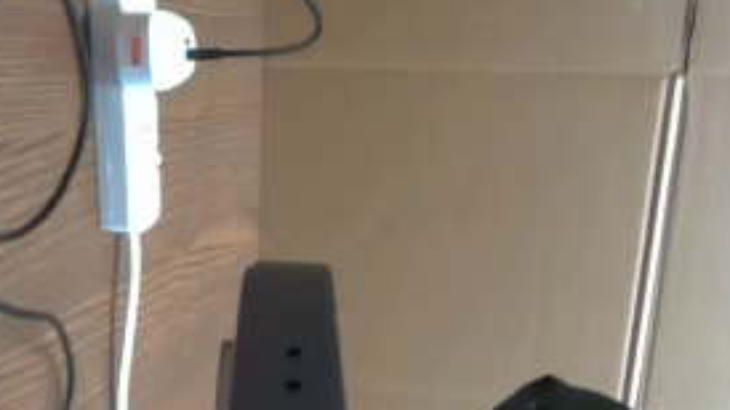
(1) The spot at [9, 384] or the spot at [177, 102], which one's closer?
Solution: the spot at [9, 384]
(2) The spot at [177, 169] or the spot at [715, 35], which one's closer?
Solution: the spot at [177, 169]
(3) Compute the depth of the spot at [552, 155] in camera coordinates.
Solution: 983mm
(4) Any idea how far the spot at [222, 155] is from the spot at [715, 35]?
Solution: 507mm
